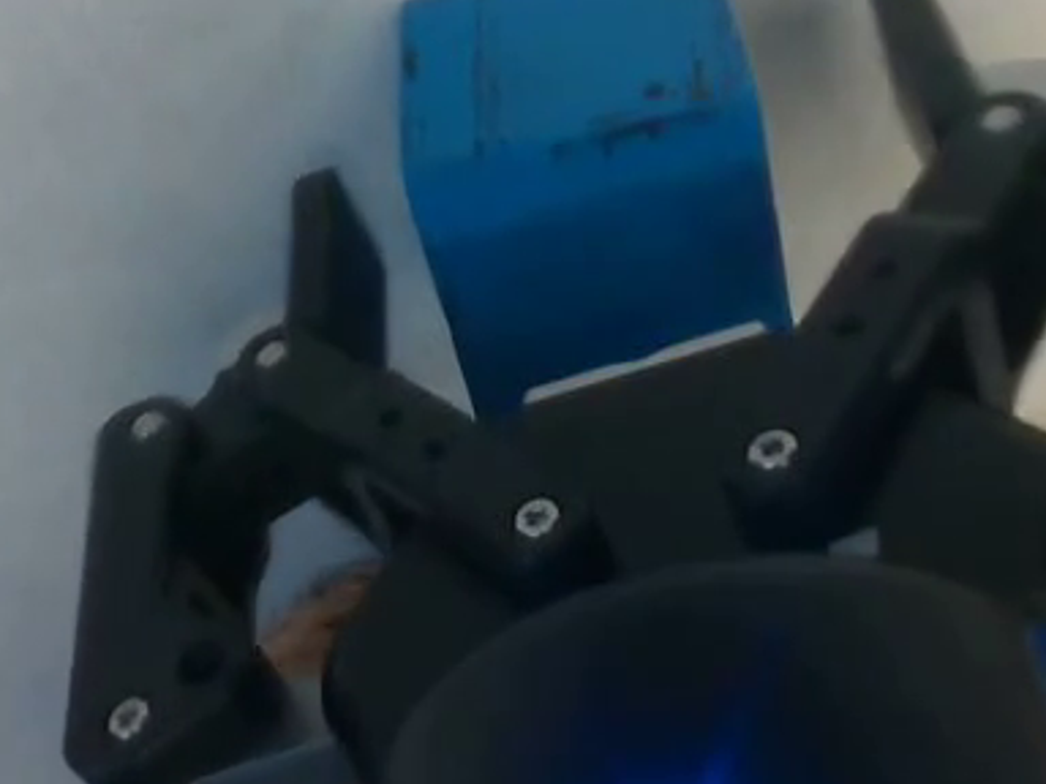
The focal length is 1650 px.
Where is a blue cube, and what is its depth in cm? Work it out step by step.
Location: (587, 167)
Edges: (411, 215), (763, 127)
Apparent size = sqrt((763 - 411)^2 + (215 - 127)^2) = 363 px
Real size ≈ 4.7 cm
Distance from the camera = focal length * real size / apparent size = 1650 * 4.7 / 363 = 21.4 cm
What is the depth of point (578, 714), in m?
0.12
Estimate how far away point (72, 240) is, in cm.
28.9
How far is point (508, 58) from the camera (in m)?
0.24
